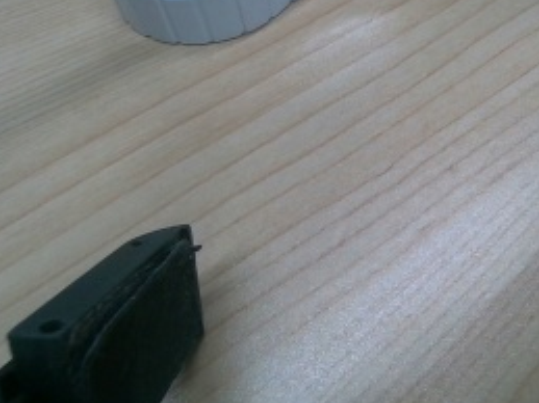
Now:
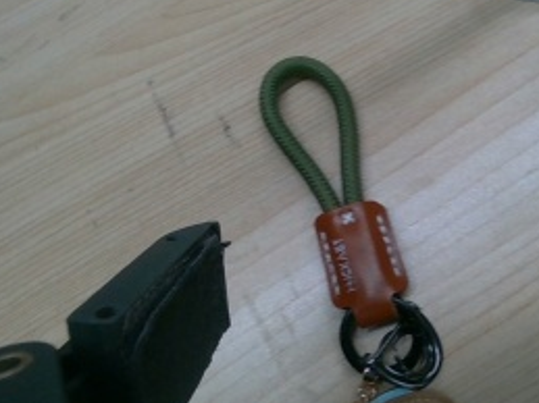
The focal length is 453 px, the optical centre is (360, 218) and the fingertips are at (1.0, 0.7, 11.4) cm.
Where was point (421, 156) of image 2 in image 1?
out of view
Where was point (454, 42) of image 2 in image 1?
[72, 94]
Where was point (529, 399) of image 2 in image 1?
out of view
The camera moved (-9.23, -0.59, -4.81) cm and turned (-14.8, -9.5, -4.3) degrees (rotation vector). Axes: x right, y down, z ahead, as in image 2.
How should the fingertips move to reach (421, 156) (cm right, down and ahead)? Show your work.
Same point in image 1: out of view, so can't triangulate
Depth by eye ≈ 16.4 cm
Right of the camera = (x − centre x) × depth ÷ focal length = (421 − 360) × 16.4 ÷ 453 = 2.2 cm
Down from the camera = (y − centre y) × depth ÷ focal length = (156 − 218) × 16.4 ÷ 453 = -2.2 cm
Offset = (right, down, depth) − fingertips = (2.2, -2.2, 16.4) − (1.0, 0.7, 11.4) = (1.2, -2.9, 5.0) cm
Between the fingers? no
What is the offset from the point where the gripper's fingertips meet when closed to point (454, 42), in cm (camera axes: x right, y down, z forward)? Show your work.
Same point in image 1: (72, 94)
Lens distortion: small
Without the rotation = (72, 94) rotated by (14.8, 9.5, 4.3) degrees = (157, -47)
Disparity in x = 157 − 454 = -297 px
Pixels from centre = 157 − 360 = -203 px
Depth = (focal length × move right − pixels from centre × move ahead) ÷ disparity = (453 × (-9.23) − (-203) × (-4.81)) ÷ (-297) = (-4181.19 − 976.43) ÷ (-297) = -5157.62 ÷ (-297) = 17.4 cm
Right of the camera = (x − centre x) × depth ÷ focal length = (454 − 360) × 17.4 ÷ 453 = 3.6 cm
Down from the camera = (y − centre y) × depth ÷ focal length = (42 − 218) × 17.4 ÷ 453 = -6.8 cm
Offset = (right, down, depth) − fingertips = (3.6, -6.8, 17.4) − (1.0, 0.7, 11.4) = (2.6, -7.5, 6.0) cm
Between the fingers? no
